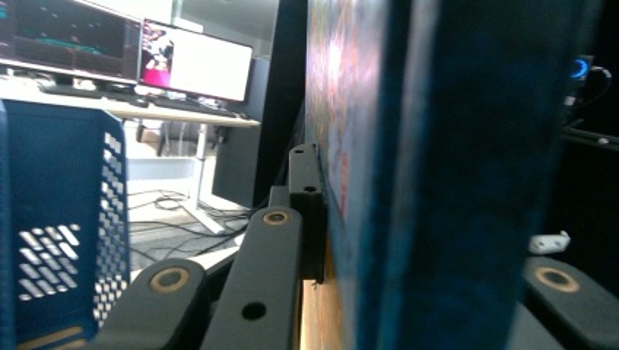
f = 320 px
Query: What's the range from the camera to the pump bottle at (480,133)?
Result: I can't answer that: there isn't a pump bottle in the photo.
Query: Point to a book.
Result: (409,168)
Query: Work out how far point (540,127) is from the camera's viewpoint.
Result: approximately 1.5 in
